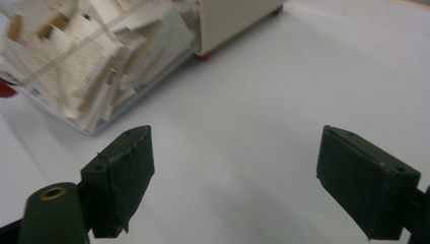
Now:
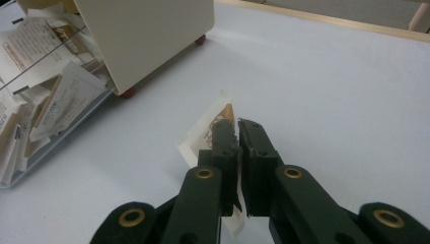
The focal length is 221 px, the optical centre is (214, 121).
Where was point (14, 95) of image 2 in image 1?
[115, 35]
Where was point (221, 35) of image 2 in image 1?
[299, 8]
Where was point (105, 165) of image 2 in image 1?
[188, 126]
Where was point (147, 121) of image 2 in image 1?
[228, 87]
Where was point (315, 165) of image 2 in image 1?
[425, 160]
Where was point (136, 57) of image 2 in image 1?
[226, 15]
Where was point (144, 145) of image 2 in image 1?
[228, 112]
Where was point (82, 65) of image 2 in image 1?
[180, 13]
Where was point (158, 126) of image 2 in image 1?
[241, 94]
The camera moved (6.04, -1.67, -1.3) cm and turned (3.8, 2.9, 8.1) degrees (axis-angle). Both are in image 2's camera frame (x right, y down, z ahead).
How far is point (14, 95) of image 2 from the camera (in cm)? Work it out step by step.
Match in image 1: (115, 35)
Lens distortion: small
With the camera's turn undone = (115, 35) rotated by (-3.8, -2.9, -8.1) degrees = (93, 65)
Parallax in x = 93 - 14 = 79 px
Pixels from centre = 93 - 214 = -121 px
Depth = (focal length · move right - pixels from centre · move ahead) / parallax = (221 · 6.04 - (-121) · (-1.3)) / 79 = (1334.84 - 157.3) / 79 = 1177.54 / 79 = 14.9 cm
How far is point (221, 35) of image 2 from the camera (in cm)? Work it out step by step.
Match in image 1: (299, 8)
Lens distortion: small
With the camera's turn undone = (299, 8) rotated by (-3.8, -2.9, -8.1) degrees = (269, 18)
Parallax in x = 269 - 221 = 48 px
Pixels from centre = 269 - 214 = 55 px
Depth = (focal length · move right - pixels from centre · move ahead) / parallax = (221 · 6.04 - 55 · (-1.3)) / 48 = (1334.84 - (-71.5)) / 48 = 1406.34 / 48 = 29.3 cm
